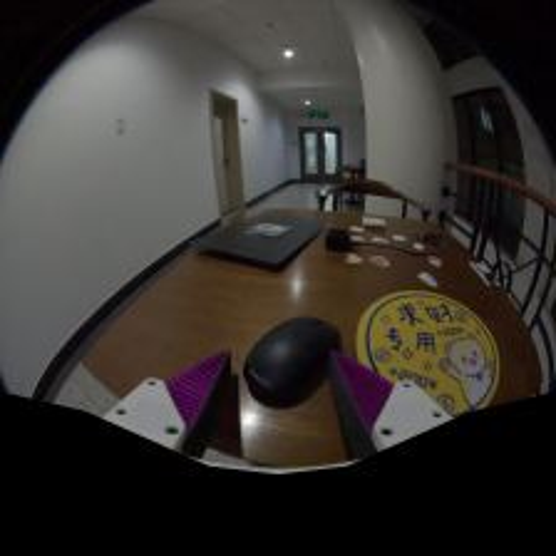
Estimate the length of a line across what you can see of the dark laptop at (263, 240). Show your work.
Actual size ≈ 24.5 cm
Edge pixels: (199, 240), (309, 240)
Apparent size = 309 - 199 = 110 px
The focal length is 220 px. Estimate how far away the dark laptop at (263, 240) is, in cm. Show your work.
Depth = focal length * actual size / apparent size = 220 * 24.5 / 110 = 49.0 cm
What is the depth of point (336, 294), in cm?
30.0
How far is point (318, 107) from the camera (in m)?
4.973
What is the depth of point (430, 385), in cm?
15.2
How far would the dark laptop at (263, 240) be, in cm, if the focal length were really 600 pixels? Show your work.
Depth = focal length * actual size / apparent size = 600 * 24.5 / 110 = 133.6 cm
